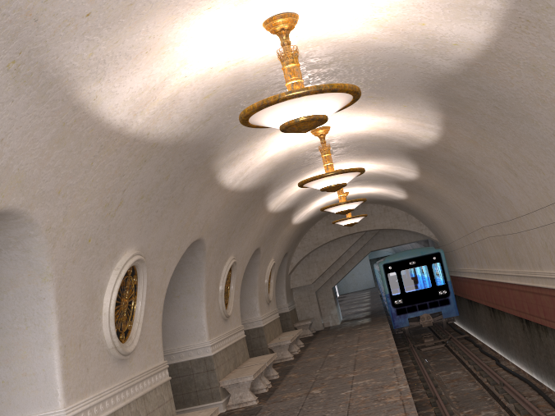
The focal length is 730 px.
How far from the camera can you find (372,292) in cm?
5126

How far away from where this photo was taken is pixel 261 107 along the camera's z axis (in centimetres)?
551

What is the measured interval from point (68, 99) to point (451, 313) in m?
20.2

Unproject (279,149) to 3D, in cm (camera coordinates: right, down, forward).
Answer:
(3, -89, 1109)

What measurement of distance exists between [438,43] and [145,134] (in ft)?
9.22

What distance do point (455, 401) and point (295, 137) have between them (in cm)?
716

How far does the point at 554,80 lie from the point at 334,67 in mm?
2312

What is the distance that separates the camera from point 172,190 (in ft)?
28.5

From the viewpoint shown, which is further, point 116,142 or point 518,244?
point 518,244

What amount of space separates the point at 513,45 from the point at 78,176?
3766 mm

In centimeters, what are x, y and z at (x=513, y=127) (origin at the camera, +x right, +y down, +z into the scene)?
(264, -90, 815)

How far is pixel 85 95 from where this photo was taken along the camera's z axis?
5305 mm

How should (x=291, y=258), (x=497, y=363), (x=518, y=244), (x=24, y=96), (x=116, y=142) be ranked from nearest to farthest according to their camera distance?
(x=24, y=96)
(x=116, y=142)
(x=518, y=244)
(x=497, y=363)
(x=291, y=258)

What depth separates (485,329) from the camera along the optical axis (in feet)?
66.3

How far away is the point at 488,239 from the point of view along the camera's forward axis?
15.2m

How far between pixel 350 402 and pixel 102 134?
20.9ft

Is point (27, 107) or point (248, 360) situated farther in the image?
point (248, 360)

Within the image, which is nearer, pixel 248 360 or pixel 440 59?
pixel 440 59

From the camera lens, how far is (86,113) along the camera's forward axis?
552 cm

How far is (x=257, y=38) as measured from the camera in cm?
623

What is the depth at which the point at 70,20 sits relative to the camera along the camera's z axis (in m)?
4.40

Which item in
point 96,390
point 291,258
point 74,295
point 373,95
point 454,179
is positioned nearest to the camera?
point 74,295

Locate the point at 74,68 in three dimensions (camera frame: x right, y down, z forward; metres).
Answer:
(-1.37, -0.94, 4.89)
